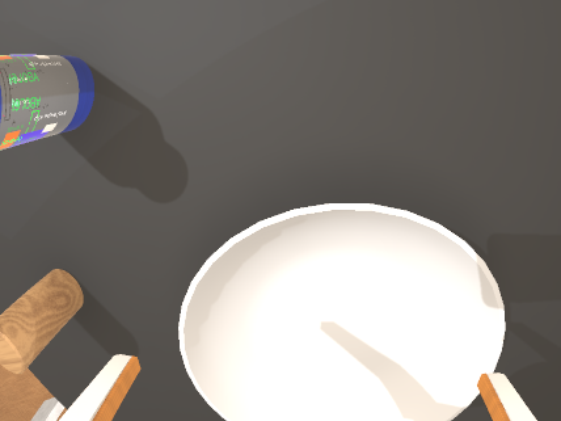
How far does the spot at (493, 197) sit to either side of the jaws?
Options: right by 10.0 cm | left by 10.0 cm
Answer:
right by 10.0 cm
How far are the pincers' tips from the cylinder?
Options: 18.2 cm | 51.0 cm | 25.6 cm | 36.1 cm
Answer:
18.2 cm
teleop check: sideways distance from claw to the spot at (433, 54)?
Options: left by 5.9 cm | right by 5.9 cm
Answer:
right by 5.9 cm
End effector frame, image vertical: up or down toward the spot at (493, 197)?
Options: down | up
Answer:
up
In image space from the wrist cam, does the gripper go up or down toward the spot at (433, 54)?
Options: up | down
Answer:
up
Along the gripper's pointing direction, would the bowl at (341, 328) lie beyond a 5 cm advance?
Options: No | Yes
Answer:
Yes
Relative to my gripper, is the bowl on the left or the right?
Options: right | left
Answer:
right
